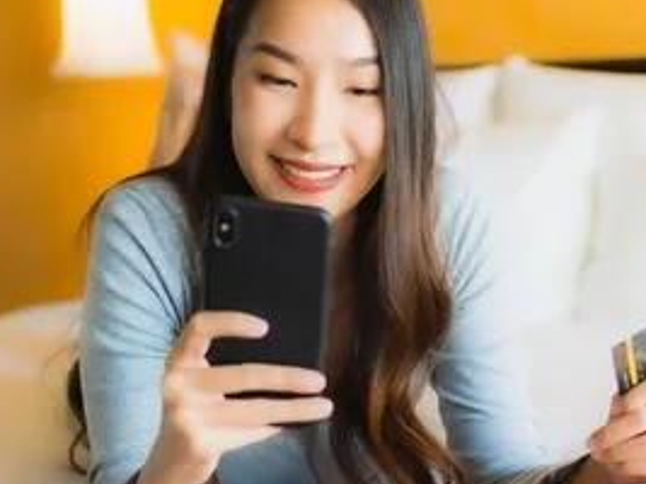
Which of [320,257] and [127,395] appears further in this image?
[127,395]

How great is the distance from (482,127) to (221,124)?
1.06 meters

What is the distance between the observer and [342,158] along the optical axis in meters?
1.09

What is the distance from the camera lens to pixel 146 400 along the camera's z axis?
1093 millimetres

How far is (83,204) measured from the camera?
3428mm

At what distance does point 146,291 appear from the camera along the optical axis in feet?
3.62

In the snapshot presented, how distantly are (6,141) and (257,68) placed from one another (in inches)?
103

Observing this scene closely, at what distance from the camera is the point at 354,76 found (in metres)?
1.08

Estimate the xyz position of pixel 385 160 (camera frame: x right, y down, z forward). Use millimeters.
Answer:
(52, -67, 1116)

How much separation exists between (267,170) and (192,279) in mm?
108

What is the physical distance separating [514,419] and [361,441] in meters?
0.14

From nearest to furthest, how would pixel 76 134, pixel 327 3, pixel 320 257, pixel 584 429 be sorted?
pixel 320 257
pixel 327 3
pixel 584 429
pixel 76 134

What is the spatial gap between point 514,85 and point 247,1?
1.26 m

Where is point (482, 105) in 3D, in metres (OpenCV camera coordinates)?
(0.29, -0.24, 2.38)

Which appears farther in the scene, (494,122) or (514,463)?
(494,122)

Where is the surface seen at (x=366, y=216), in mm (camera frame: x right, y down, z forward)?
(38, -22, 1178)

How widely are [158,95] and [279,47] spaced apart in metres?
2.24

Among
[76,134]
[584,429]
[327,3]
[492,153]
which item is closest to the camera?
[327,3]

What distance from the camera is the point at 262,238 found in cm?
92

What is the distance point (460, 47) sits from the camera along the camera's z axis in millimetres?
2745

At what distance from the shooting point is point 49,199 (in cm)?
351

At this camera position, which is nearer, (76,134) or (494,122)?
(494,122)

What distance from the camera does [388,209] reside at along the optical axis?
1.13 meters
